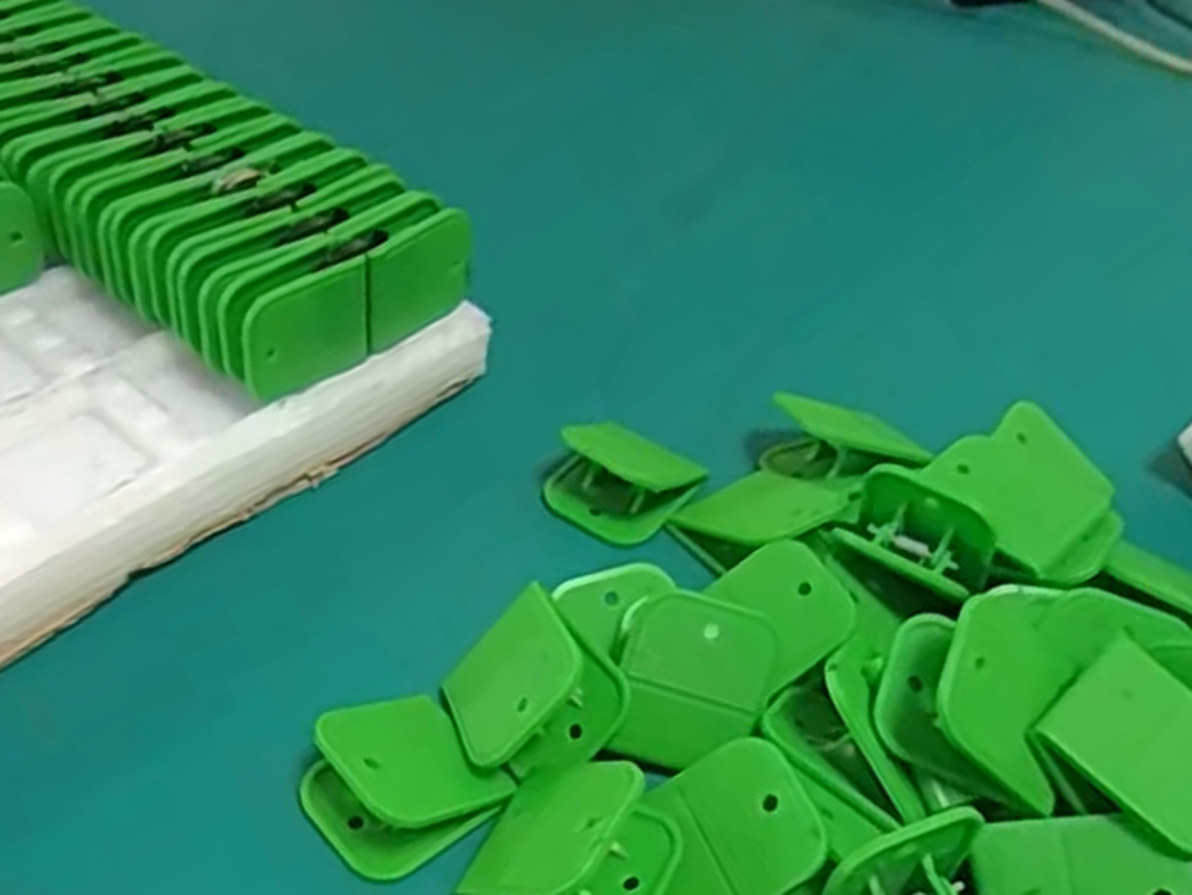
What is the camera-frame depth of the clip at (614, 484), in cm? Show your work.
Edges: (559, 437), (687, 502)
Real size across the view ≈ 5.5 cm
Size in pixels = √((687 - 559)² + (502 - 437)²) = 144 px
Focal length ≈ 1200 px
Distance from the camera = focal length × real size / size in pixels = 1200 × 5.5 / 144 = 45.8 cm
